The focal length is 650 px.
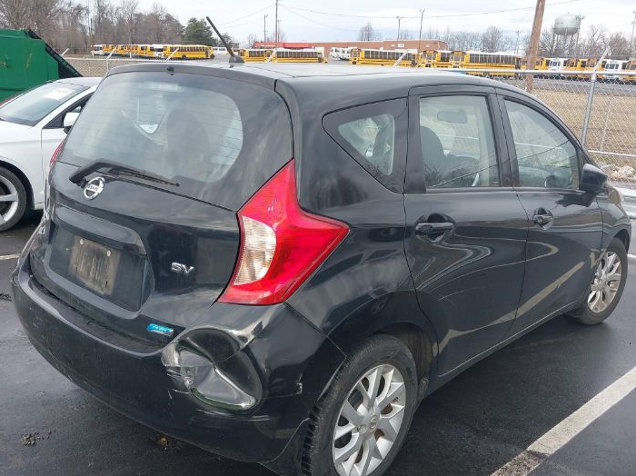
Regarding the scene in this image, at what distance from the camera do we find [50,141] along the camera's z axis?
22.4 ft

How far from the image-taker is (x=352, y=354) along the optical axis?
2505 mm

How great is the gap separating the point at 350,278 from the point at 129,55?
4805 cm

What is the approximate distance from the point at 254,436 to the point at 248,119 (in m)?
1.20

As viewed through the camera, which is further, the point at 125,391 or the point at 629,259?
the point at 629,259

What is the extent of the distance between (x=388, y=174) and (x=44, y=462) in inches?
79.4

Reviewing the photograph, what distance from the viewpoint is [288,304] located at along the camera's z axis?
7.57ft

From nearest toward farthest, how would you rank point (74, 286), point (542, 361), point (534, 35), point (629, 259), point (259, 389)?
point (259, 389)
point (74, 286)
point (542, 361)
point (629, 259)
point (534, 35)

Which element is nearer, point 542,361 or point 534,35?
point 542,361

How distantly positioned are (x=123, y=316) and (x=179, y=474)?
2.79ft

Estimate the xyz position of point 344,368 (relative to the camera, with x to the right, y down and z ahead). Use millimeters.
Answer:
(104, 505, 2502)

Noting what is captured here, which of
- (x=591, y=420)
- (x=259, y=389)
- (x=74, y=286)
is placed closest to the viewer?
(x=259, y=389)

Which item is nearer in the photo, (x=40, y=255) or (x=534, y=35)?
(x=40, y=255)

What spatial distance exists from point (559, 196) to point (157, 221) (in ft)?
8.07

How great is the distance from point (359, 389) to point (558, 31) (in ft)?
90.1

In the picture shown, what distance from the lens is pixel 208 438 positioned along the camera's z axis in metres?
2.39

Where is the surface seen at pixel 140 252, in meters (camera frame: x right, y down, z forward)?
(-0.69, 0.05, 2.51)

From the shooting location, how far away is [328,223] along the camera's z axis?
2.44 meters

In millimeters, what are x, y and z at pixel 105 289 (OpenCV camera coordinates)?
(-866, 210, 2636)

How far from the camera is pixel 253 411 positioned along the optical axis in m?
2.31

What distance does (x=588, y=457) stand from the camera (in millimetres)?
3208

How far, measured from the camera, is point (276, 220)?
7.64ft

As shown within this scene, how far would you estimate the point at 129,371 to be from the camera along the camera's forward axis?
2453mm
